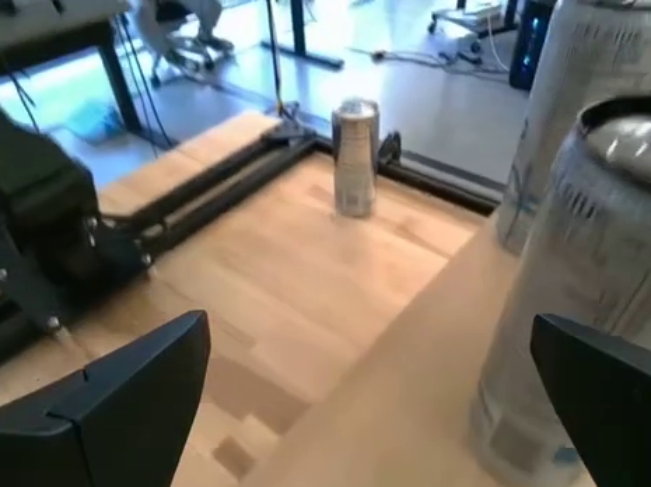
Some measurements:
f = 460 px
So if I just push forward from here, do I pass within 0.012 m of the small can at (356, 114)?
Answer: No.
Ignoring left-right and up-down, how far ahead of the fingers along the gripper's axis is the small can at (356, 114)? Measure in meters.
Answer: About 0.421 m.
